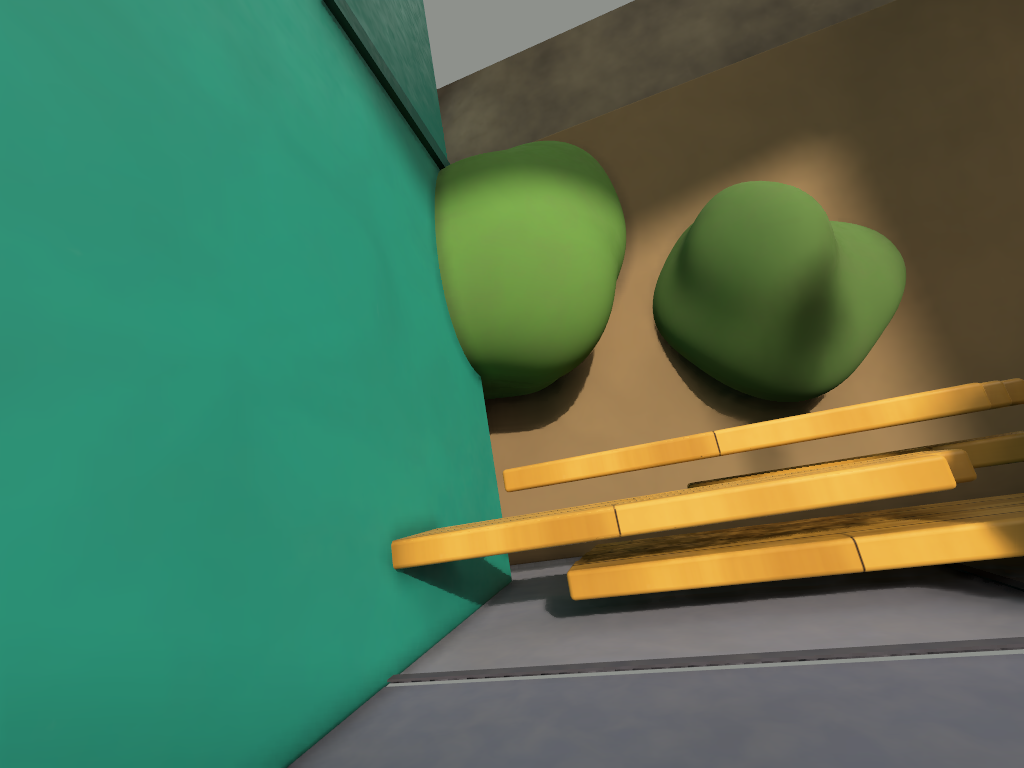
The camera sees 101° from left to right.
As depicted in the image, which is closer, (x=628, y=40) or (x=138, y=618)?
(x=138, y=618)

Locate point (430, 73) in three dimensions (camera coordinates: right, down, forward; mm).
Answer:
(-301, -1147, 1561)

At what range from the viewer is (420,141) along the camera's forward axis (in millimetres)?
1280

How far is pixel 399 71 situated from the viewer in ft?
4.087

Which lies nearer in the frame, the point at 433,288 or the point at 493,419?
the point at 433,288

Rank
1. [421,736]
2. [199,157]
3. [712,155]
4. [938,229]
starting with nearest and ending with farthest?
[421,736]
[199,157]
[938,229]
[712,155]

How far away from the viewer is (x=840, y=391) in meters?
1.242

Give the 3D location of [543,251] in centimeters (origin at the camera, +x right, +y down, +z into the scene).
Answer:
(8.6, -36.3, 115.9)

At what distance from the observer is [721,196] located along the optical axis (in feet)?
4.052

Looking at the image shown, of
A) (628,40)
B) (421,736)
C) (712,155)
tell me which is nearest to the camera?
(421,736)

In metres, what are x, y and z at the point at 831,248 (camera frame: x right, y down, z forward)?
(0.791, -0.336, 1.047)

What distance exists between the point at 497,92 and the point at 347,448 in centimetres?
221.6

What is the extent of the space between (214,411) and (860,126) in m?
1.911

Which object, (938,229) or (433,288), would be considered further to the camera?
(938,229)

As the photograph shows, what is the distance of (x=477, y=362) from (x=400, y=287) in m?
0.371

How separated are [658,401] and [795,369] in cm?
39.2

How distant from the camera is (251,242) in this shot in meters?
0.553

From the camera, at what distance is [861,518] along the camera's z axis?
68.8 cm

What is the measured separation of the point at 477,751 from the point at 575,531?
287 millimetres

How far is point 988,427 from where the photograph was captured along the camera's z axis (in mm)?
1126

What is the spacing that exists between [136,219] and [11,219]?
9.9cm

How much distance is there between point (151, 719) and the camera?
339 mm

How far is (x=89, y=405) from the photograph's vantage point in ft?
1.141
